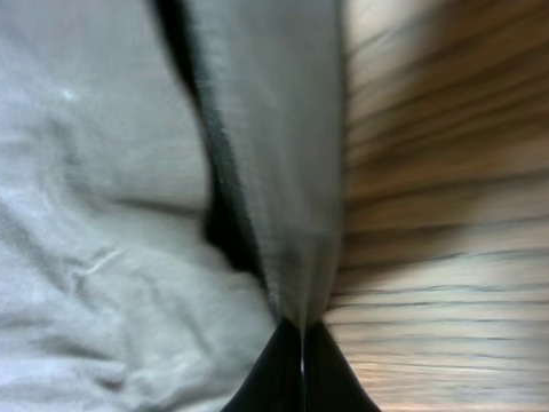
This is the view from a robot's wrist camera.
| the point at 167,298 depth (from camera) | 11 cm |
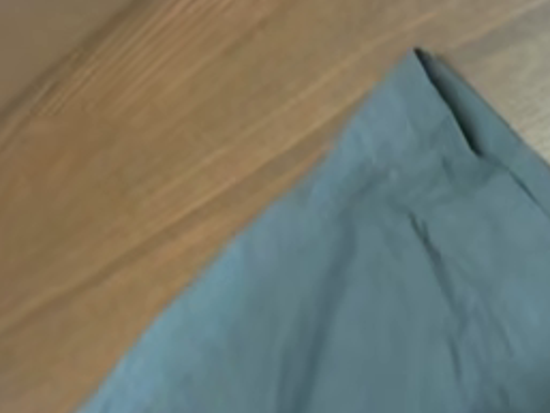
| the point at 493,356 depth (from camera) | 34 cm |
